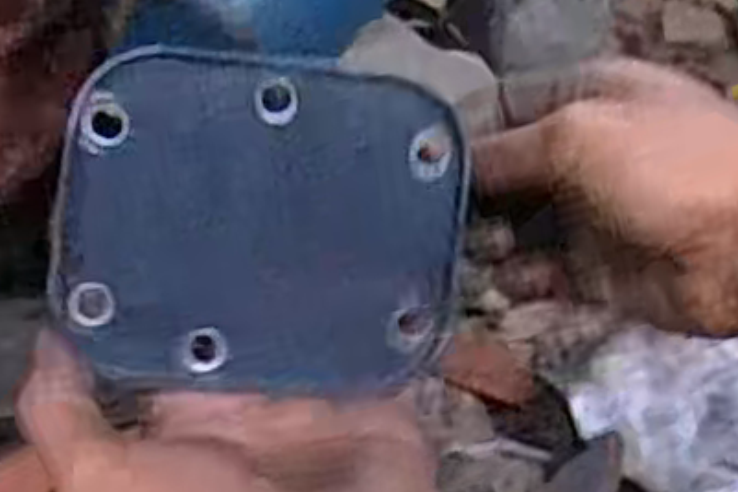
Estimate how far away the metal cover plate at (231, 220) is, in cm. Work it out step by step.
Edges: (49, 222), (466, 220)
Physical size: about 11.8 cm
Size in pixels = sqrt((466 - 49)^2 + (222 - 220)^2) = 417 px
Focal length: about 1350 px
Depth = focal length * physical size / size in pixels = 1350 * 11.8 / 417 = 38.2 cm
